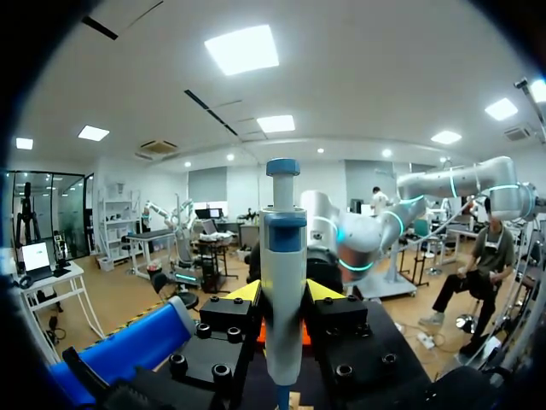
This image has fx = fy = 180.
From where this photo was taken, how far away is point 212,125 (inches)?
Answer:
~107.7 in
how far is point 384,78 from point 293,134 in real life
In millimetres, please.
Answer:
~2293 mm
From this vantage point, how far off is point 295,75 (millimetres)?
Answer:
~1609 mm
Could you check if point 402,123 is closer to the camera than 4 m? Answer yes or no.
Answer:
yes
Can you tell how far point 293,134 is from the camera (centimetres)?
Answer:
~349.9 cm
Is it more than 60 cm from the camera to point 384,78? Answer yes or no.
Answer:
yes
